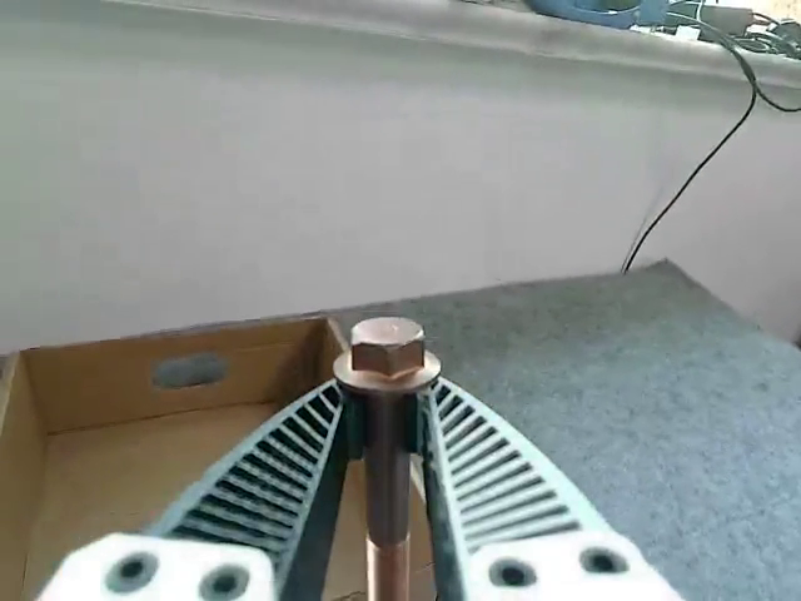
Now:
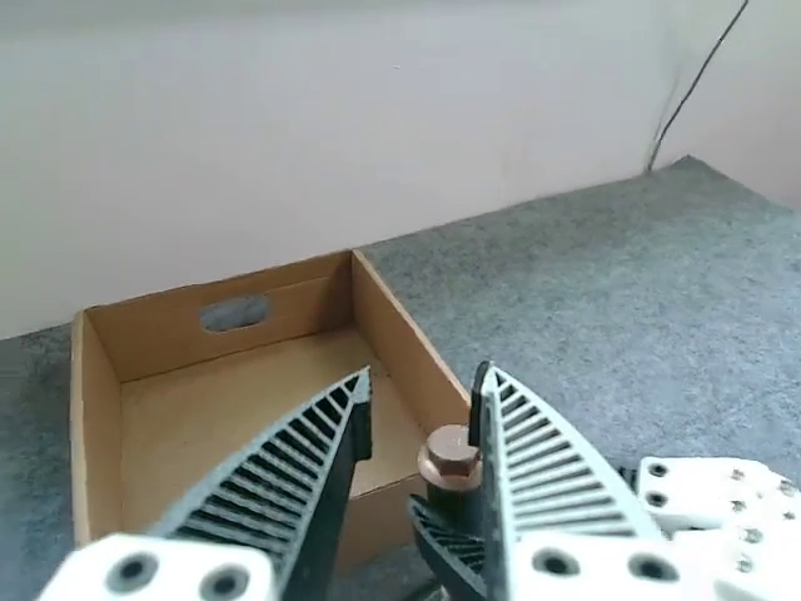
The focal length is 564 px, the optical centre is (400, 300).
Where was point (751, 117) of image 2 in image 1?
[727, 231]
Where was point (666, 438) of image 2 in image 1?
hidden
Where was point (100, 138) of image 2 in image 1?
[79, 171]
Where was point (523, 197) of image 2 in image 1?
[503, 281]
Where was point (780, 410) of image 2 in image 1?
[743, 539]
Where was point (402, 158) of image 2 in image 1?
[387, 229]
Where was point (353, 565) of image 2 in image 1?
out of view
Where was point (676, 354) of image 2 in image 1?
[643, 466]
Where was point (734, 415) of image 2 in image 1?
[697, 539]
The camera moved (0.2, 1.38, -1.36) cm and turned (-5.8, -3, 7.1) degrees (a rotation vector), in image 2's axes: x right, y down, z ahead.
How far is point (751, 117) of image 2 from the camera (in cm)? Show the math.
Match in image 1: (727, 231)
Lens distortion: small
Corrected for the turn = (727, 231) rotated by (5.8, 3, -7.1) degrees = (760, 125)
Shift in x = 760 - 751 = 9 px, too small to triangulate
Depth by eye ≈ 73.6 cm
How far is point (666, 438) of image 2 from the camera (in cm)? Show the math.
Match in image 1: hidden, so can't triangulate
Depth by eye ≈ 35.4 cm
